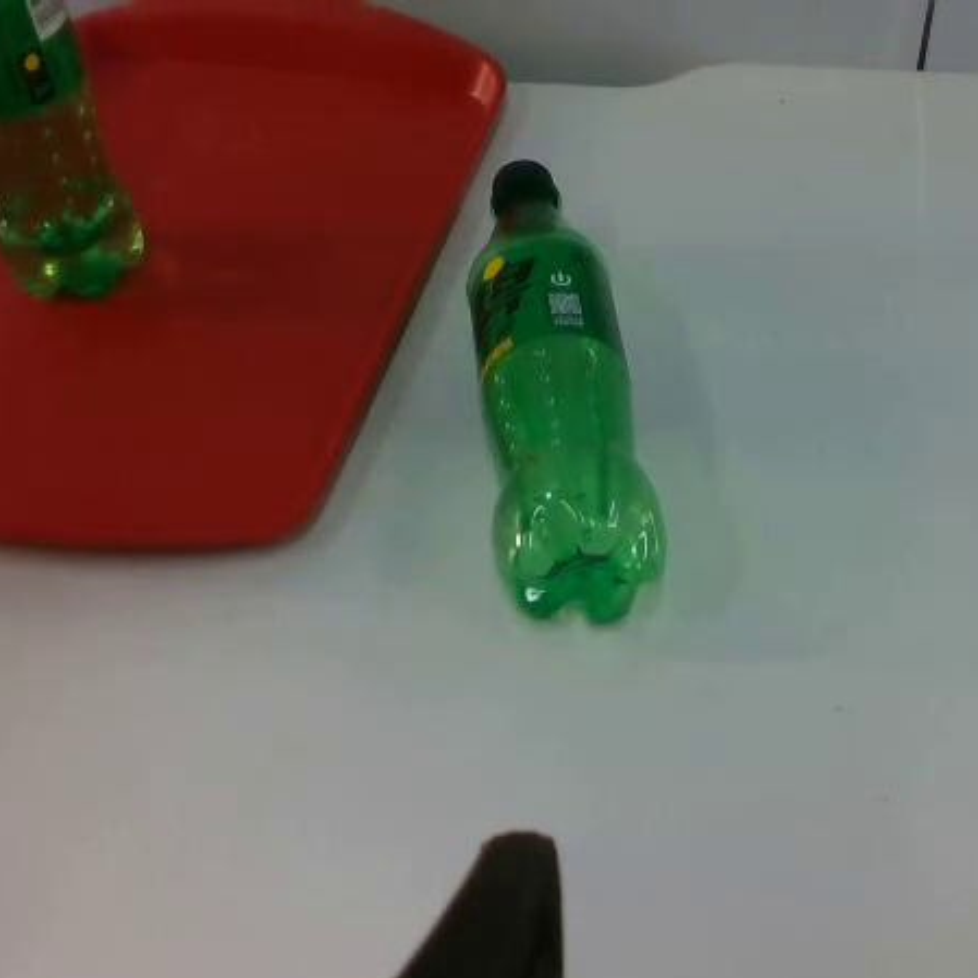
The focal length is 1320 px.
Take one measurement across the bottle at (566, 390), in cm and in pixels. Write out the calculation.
Physical size ~ 5.5 cm
Edge pixels: (485, 400), (628, 384)
Size in the image = sqrt((628 - 485)**2 + (400 - 384)**2) = 144 px
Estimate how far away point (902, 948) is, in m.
0.406
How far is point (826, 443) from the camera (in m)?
0.546
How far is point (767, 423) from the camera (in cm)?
55.4
